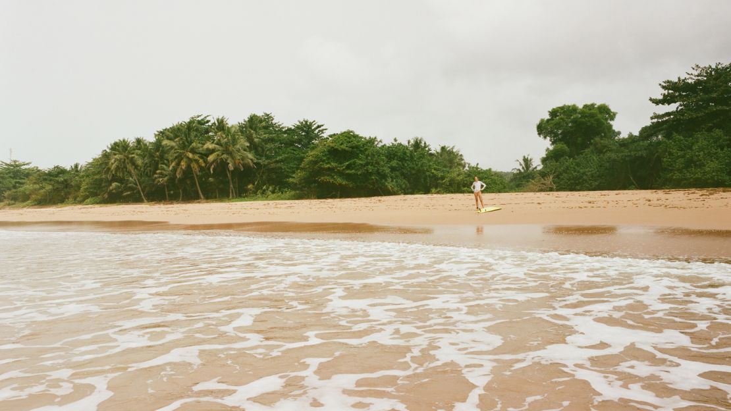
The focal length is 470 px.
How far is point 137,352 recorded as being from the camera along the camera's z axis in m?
3.97

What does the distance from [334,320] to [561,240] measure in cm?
815

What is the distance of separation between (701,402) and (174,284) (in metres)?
6.49

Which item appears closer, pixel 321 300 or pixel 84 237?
pixel 321 300

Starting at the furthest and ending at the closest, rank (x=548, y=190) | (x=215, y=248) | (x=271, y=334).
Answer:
(x=548, y=190) → (x=215, y=248) → (x=271, y=334)

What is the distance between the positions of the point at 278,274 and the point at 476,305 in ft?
11.6

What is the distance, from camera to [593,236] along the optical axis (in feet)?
38.4

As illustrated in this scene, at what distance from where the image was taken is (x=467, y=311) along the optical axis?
507 cm

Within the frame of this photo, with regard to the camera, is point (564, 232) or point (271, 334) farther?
point (564, 232)

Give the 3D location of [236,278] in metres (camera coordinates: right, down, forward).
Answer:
(-2.05, 1.15, 7.41)

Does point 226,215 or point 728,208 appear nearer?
point 728,208

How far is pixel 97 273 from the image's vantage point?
8.23 m

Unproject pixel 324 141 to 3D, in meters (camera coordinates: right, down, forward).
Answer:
(-3.82, -5.96, 43.41)

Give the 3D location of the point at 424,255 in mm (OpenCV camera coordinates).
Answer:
(1190, 1017, 9445)

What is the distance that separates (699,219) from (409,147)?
111 ft

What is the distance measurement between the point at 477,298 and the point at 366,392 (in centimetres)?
293

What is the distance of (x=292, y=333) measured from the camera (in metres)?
4.41

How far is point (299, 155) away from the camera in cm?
4950

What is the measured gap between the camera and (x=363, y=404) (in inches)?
116

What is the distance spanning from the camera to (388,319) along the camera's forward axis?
16.0 feet

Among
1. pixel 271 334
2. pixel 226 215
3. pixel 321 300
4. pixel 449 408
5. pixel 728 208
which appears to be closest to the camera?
pixel 449 408

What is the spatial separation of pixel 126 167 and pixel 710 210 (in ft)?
197

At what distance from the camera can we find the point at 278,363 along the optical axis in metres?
3.66
